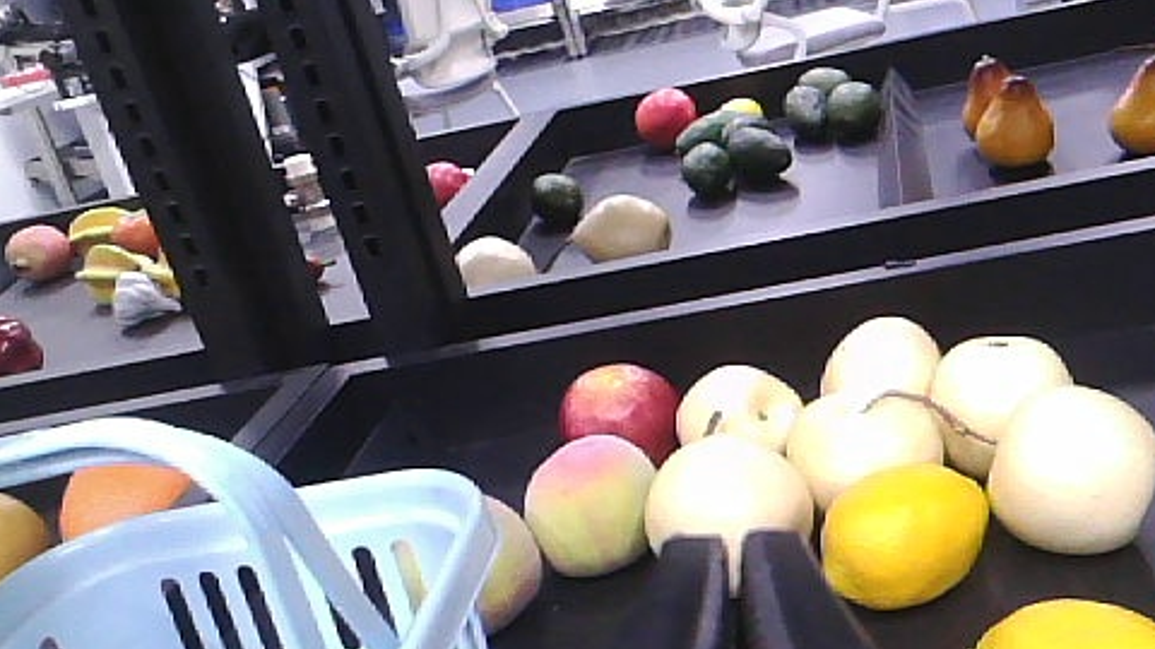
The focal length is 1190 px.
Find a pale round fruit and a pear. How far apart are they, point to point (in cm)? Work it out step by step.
Pale round fruit: at (1079, 457), depth ≈ 55.4 cm
Pear: at (1153, 118), depth ≈ 109.7 cm
Difference in the image plane ≈ 34.1 cm
Depth difference = 109.7 − 55.4 = 54.3 cm
Total distance = √(difference in the image plane² + depth difference²) = √(34.1² + 54.3²) = 64.1 cm
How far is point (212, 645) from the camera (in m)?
0.49
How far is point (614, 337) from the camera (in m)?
0.82
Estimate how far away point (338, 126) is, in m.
0.81
